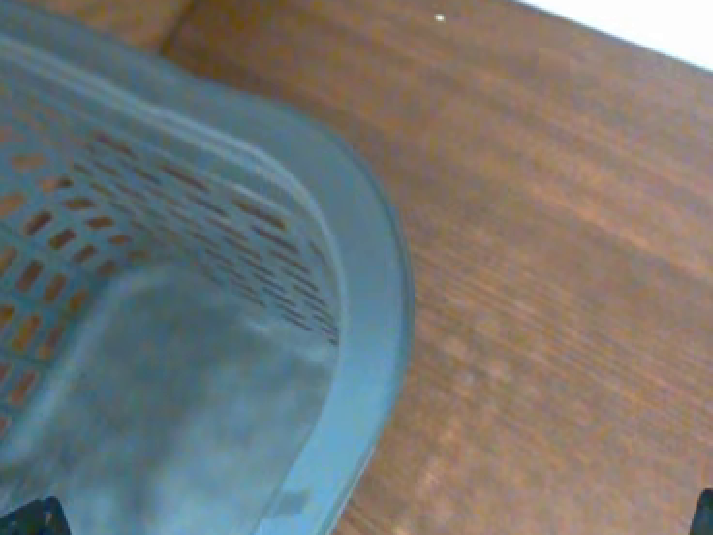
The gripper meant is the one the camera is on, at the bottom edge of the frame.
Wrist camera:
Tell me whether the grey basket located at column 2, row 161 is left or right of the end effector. left
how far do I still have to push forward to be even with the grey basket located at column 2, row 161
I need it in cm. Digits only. 25.5
